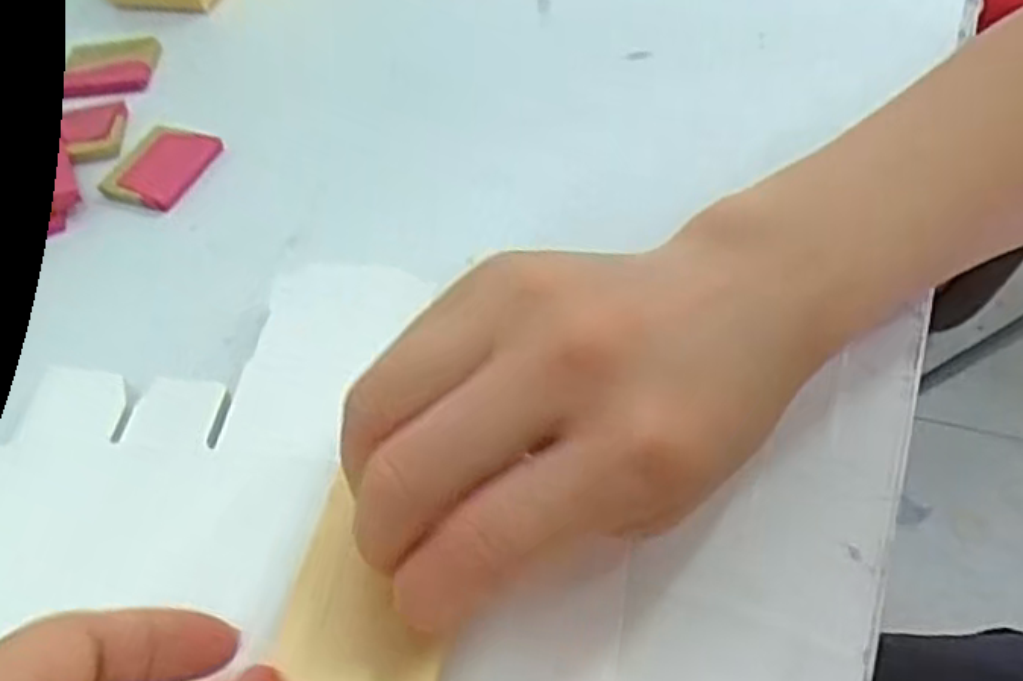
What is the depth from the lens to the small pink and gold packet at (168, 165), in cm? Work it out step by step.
Opposite edges: (99, 189), (222, 143)
True size parallel to the image plane ~ 5.2 cm
Size in pixels = sqrt((222 - 99)**2 + (189 - 143)**2) = 131 px
Focal length ~ 940 px
Distance = focal length * true size / size in pixels = 940 * 5.2 / 131 = 37.3 cm
